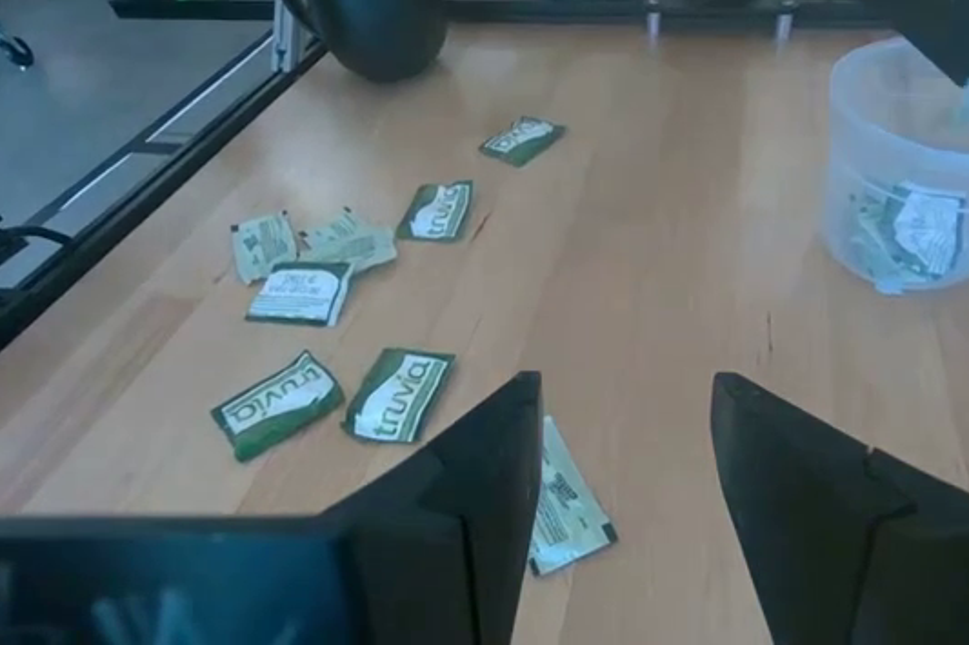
Query: Which side of the fingers is the green-and-white sachet at (299,396) on, and how far over? (in centimeters)
Result: Maybe 13.6cm to the left.
Query: Distance the end effector must still advance to come level with the green-and-white sachet at (299,396)? (in centimeters)
Result: 14.6cm or so.
